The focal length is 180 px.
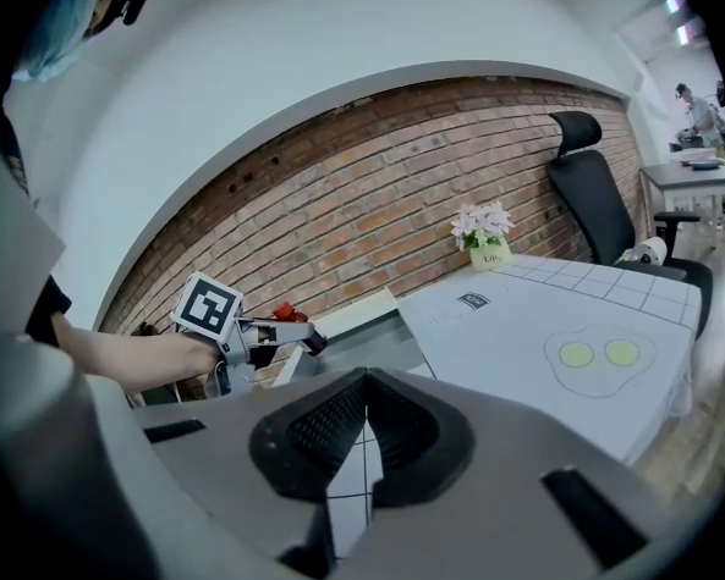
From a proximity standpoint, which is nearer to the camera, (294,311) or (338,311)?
(294,311)

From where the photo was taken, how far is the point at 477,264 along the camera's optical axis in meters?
0.515

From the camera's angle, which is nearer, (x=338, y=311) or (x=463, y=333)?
(x=463, y=333)

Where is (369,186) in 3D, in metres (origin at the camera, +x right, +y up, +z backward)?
(0.024, 0.340, -0.553)

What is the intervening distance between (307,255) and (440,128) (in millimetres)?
662

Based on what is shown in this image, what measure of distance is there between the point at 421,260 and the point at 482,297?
0.861ft

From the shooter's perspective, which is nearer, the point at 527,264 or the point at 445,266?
the point at 527,264

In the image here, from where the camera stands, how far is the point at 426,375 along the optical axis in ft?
0.877

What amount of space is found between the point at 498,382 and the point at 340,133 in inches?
30.19

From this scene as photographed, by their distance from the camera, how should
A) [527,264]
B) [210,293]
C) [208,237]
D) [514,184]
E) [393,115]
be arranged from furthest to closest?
[208,237] > [514,184] > [393,115] > [527,264] > [210,293]

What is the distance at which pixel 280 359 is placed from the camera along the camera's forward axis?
707mm

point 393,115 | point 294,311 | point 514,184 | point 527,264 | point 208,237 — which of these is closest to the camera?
point 294,311

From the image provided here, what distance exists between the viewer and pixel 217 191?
556mm

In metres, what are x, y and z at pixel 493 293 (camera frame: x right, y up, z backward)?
(0.301, -0.011, -0.374)

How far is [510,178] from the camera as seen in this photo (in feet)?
1.712

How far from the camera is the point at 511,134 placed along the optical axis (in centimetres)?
47.4

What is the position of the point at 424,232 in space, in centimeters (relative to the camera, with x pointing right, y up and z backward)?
(20.9, 19.2, -58.3)

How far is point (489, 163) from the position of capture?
0.513 metres

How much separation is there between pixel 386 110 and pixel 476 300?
0.686m

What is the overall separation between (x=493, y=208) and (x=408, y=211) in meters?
0.259

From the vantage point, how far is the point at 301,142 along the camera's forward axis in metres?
0.517

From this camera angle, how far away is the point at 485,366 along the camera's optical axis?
22.2 centimetres

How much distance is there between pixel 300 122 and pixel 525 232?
92.1 cm
